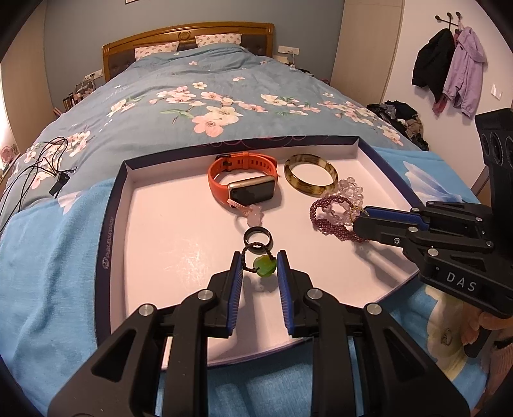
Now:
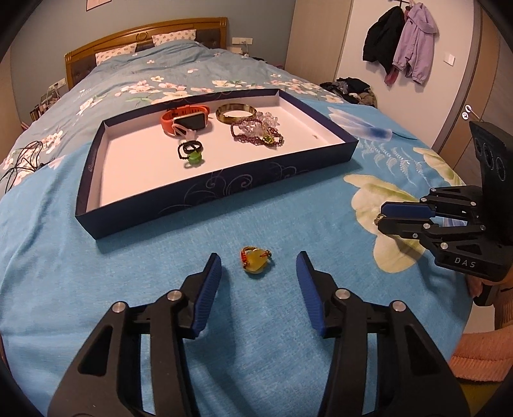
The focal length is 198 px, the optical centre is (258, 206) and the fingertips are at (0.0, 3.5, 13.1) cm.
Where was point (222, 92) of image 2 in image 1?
[293, 136]
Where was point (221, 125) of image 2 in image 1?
[293, 192]
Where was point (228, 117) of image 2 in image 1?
[303, 182]
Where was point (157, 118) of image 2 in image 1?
[201, 165]
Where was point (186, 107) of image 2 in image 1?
[244, 155]
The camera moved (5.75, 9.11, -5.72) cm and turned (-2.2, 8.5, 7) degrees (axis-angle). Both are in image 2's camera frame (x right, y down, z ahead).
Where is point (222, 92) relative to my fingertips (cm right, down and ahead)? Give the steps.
In image 1: (293, 136)
Lens distortion: too large to triangulate
Depth by eye ≈ 26.8 cm
Right of the camera ≈ -5.7 cm
Down from the camera ≈ -17.8 cm
From the fingertips = (right, down, depth) − fingertips = (-5.7, -17.8, 26.8) − (0.0, 3.5, 13.1) = (-5.7, -21.3, 13.7) cm
Would the fingertips close on that exact spot? no
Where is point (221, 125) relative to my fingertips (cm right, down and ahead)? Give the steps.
In image 1: (293, 192)
Lens distortion: too large to triangulate
Depth by eye ≈ 24.9 cm
Right of the camera ≈ -5.1 cm
Down from the camera ≈ -11.0 cm
From the fingertips = (right, down, depth) − fingertips = (-5.1, -11.0, 24.9) − (0.0, 3.5, 13.1) = (-5.1, -14.5, 11.8) cm
Would the fingertips close on that exact spot? no
